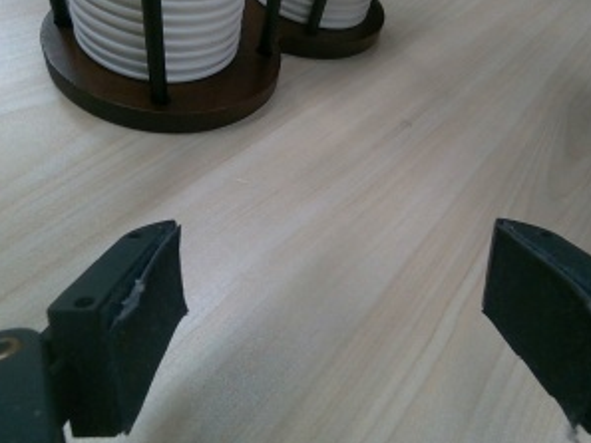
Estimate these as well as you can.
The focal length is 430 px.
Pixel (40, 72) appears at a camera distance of 185 millimetres.
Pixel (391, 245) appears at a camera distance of 173 millimetres.
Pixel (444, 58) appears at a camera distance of 279 millimetres.
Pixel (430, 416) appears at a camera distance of 136 millimetres.
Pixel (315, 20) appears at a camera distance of 228 millimetres.
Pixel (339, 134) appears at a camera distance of 208 millimetres.
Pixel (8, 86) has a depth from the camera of 176 millimetres.
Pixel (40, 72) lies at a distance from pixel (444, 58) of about 231 millimetres.
